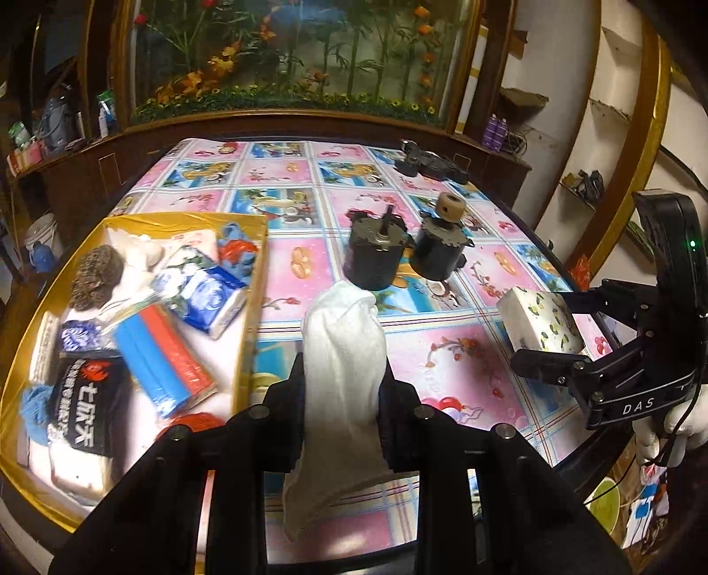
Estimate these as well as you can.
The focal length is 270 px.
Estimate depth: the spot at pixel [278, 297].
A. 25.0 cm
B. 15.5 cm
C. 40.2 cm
A

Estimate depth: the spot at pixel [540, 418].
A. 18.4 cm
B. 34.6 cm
A

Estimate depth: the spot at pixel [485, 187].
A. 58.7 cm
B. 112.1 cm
A

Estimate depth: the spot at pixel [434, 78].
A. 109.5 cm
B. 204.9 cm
A

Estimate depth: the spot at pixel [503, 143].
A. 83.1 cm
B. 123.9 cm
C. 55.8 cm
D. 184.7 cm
B

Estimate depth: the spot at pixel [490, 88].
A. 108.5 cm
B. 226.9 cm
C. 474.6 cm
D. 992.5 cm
A

